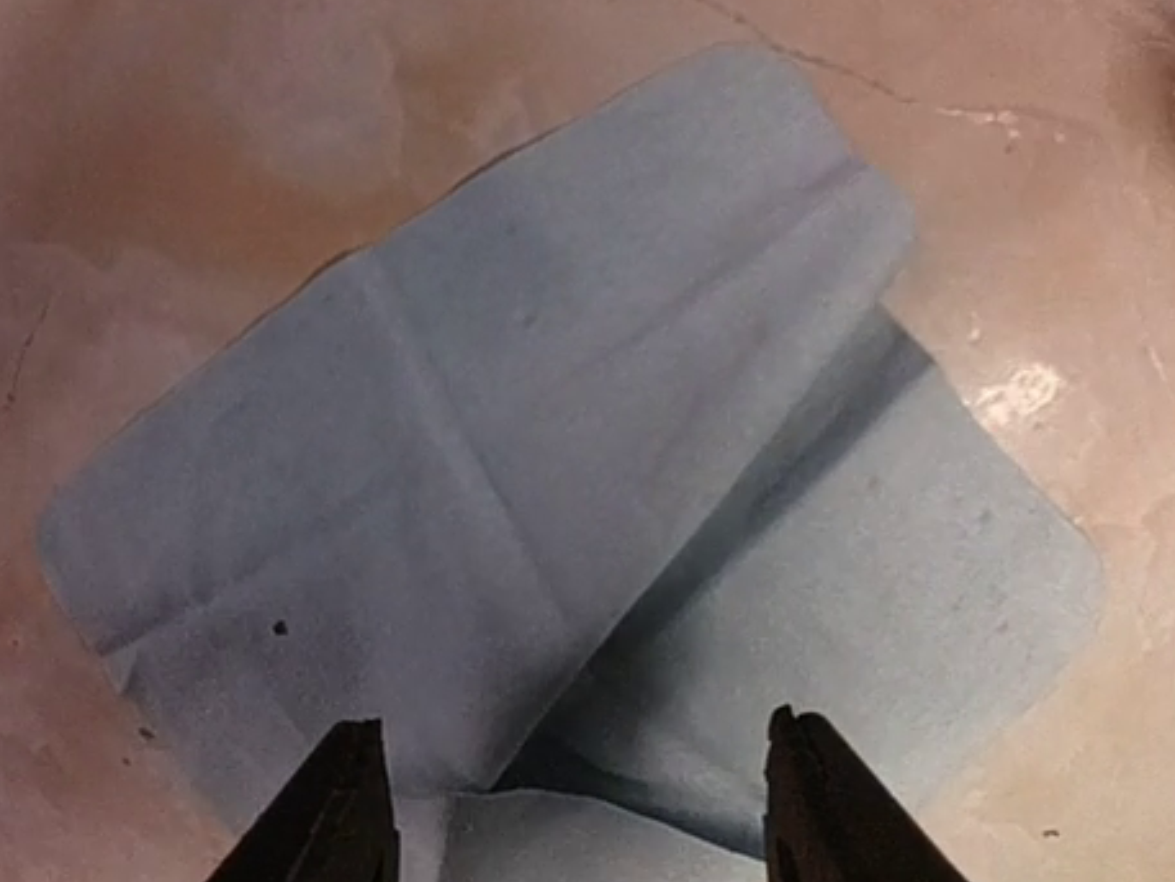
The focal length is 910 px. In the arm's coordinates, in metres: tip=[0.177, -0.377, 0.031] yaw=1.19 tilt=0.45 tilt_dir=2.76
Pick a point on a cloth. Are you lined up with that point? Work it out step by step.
Cloth: pixel (592, 474)
Where the gripper would land: (577, 674)
Gap right in the image ~ 0.002 m
Gap up in the image ~ 0.029 m
Image right, in the arm's axes = (cos(yaw), sin(yaw)) = (cos(1.19), sin(1.19)) = (0.372, 0.928)
Image up, in the arm's axes = (-sin(yaw), cos(yaw)) = (-0.928, 0.372)
Move = gap right * image right + gap up * image up = 0.002 * (0.372, 0.928) + 0.029 * (-0.928, 0.372) = (-0.026, 0.013) m
Goal = tip + move = (0.177, -0.377) + (-0.026, 0.013) = (0.151, -0.364) m
Length of the move = sqrt((-0.026)**2 + 0.013**2) = 0.029 m
Lined up (within 0.02 m)? 0.029 >= 0.02, so no
